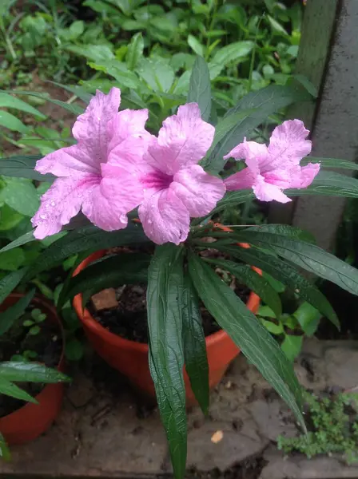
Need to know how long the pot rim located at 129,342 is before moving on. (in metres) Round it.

0.19 metres

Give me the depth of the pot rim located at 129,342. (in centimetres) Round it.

72 centimetres

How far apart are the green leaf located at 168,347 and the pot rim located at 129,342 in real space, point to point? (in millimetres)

147 millimetres

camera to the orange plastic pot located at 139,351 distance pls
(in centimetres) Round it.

72 centimetres

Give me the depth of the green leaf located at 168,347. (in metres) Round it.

0.58 metres

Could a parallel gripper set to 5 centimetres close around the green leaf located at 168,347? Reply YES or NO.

YES

